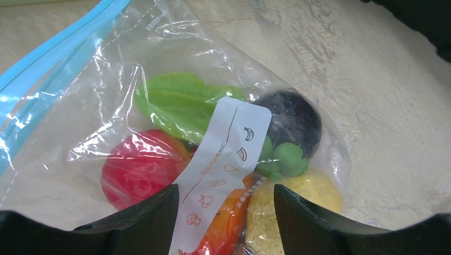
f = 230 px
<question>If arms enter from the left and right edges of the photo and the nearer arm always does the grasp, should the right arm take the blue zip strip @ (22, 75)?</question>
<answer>No.</answer>
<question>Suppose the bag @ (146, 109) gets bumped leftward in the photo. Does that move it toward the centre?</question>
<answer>No.</answer>
